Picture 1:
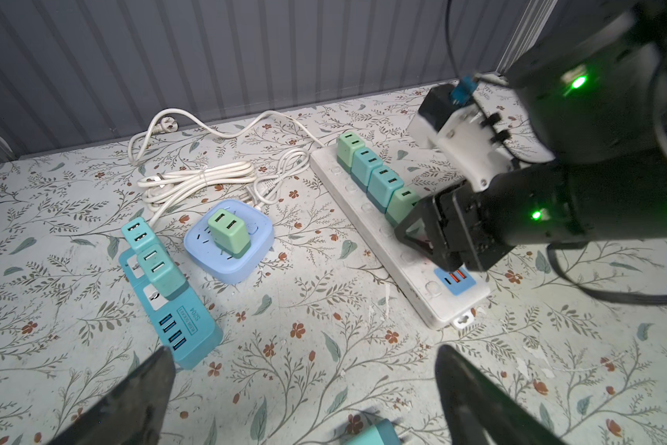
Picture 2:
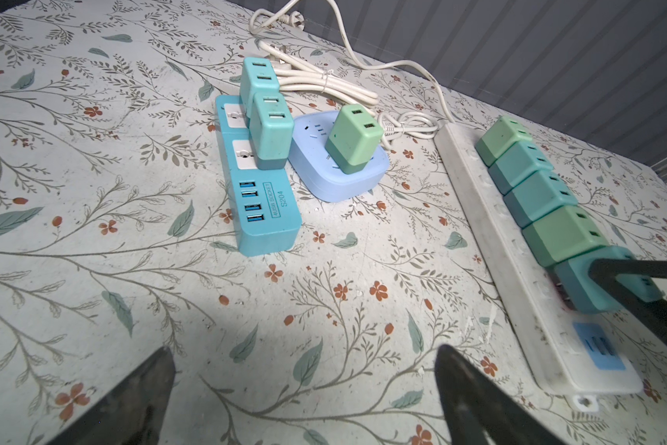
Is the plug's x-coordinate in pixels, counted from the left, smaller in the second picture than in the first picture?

No.

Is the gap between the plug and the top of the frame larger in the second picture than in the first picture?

No.

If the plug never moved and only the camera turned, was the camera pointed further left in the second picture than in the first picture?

Yes.

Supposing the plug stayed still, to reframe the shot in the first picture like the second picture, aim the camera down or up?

Down.

